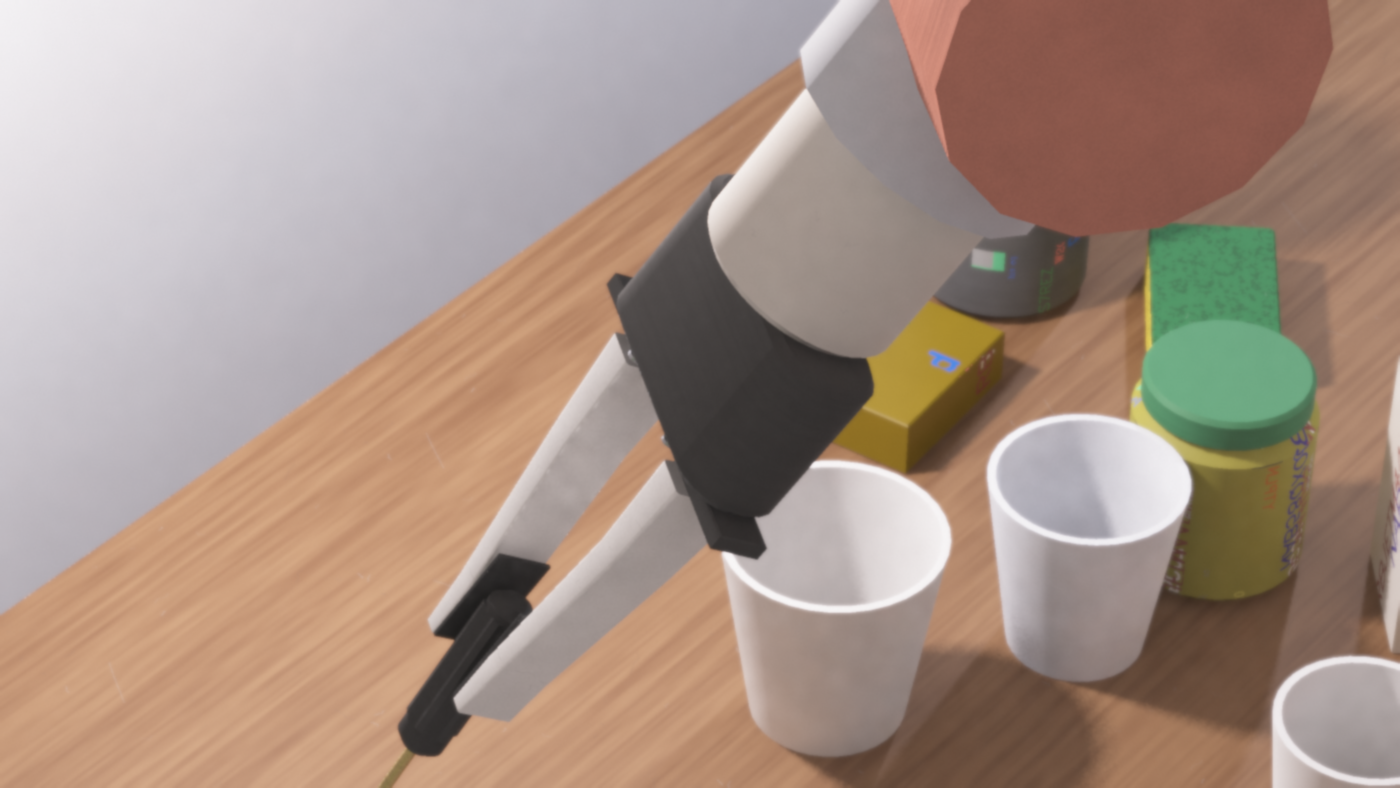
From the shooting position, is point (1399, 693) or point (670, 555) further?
point (1399, 693)

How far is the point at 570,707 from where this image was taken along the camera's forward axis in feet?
5.450

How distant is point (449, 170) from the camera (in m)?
2.079

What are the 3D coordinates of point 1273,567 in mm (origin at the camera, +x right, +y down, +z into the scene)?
(234, 71, 1707)

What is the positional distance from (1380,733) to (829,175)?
50.4cm

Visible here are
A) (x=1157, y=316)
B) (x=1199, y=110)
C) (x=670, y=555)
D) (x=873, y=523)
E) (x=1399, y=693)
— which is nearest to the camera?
(x=1199, y=110)

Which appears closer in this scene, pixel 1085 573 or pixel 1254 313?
pixel 1085 573

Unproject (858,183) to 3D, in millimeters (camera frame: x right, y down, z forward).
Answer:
(43, -57, 1133)

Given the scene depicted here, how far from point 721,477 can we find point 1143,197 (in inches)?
5.98

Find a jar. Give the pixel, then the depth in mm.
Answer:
(1233, 452), 1666 mm

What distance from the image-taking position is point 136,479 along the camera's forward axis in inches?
77.85

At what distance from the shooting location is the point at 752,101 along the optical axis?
78.44 inches

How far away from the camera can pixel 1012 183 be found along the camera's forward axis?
3.583 feet

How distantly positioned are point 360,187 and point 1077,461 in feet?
1.577

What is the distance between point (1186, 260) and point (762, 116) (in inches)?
9.39

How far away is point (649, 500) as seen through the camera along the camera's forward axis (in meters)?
1.200

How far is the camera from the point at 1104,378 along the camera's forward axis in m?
1.830

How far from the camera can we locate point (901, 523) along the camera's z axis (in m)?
1.643
